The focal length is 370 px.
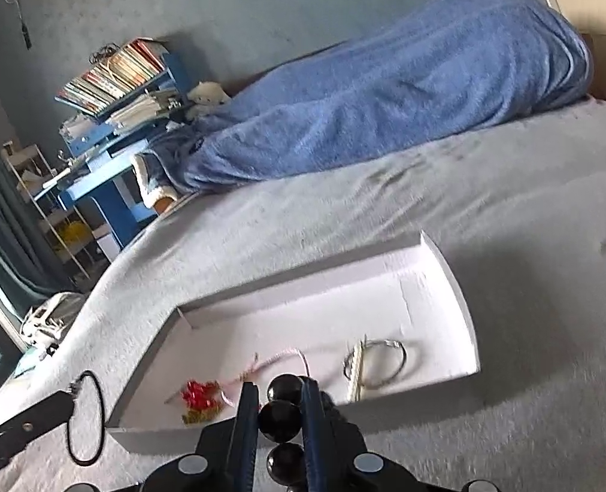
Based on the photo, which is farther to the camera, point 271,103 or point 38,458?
point 271,103

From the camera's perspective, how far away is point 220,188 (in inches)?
42.17

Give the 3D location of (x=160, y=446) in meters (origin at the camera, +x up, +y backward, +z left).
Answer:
(-0.156, -0.245, 0.112)

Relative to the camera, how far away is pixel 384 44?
1.032 meters

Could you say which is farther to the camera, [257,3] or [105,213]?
[105,213]

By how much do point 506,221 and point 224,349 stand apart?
349mm

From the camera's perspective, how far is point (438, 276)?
1.018ft

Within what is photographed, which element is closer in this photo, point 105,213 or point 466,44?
point 466,44

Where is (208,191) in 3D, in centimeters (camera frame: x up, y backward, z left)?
(16.7, -107.4, 28.0)

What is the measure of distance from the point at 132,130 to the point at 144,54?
541mm

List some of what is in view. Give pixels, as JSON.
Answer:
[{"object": "dark bead bracelet", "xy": [281, 422]}]

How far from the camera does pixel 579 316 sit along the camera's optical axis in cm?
22.1

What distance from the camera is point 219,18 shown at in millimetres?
1564

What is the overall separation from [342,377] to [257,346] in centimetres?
10.8

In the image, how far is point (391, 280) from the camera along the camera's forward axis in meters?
0.353

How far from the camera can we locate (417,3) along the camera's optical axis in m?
1.442

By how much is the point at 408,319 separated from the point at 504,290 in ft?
0.299

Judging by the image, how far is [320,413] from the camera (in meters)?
0.090
